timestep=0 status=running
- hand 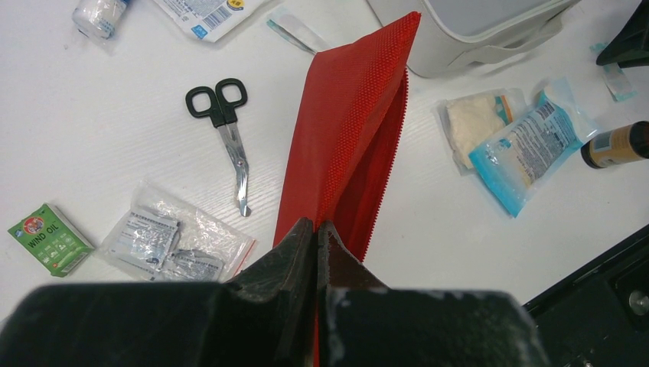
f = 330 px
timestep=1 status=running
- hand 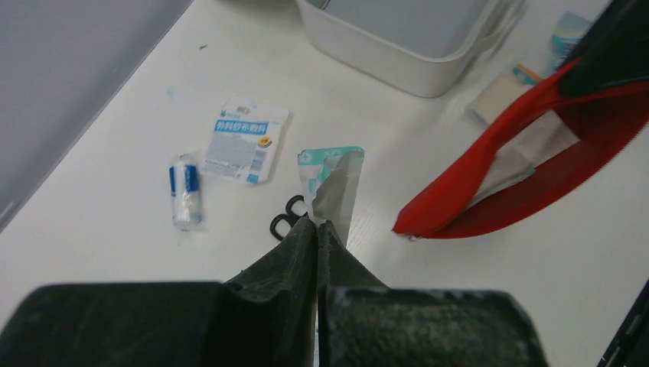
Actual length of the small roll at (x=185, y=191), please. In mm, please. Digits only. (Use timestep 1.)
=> 97
